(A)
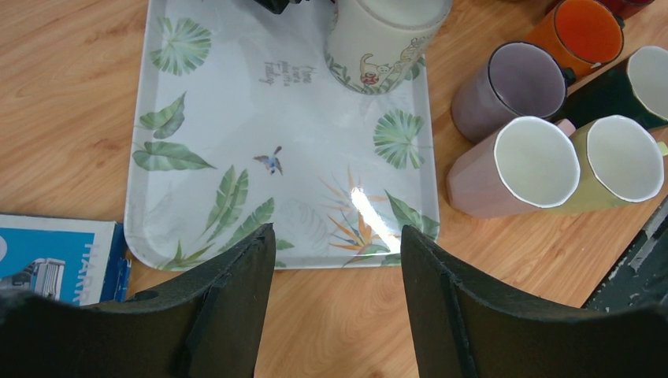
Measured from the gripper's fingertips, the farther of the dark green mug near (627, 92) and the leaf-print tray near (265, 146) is the dark green mug.
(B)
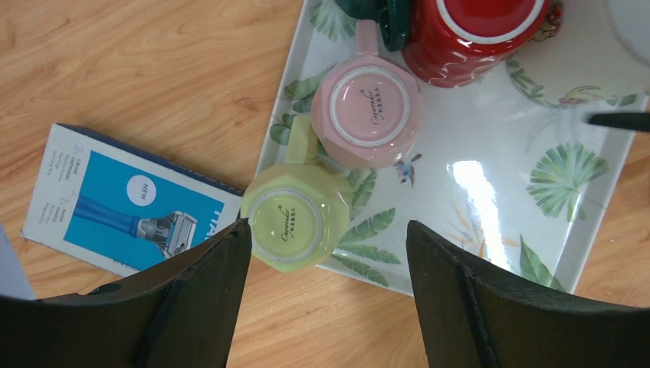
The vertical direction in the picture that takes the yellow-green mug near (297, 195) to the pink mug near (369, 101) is up.
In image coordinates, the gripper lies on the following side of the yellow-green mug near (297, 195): right.
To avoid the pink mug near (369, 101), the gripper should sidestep left.
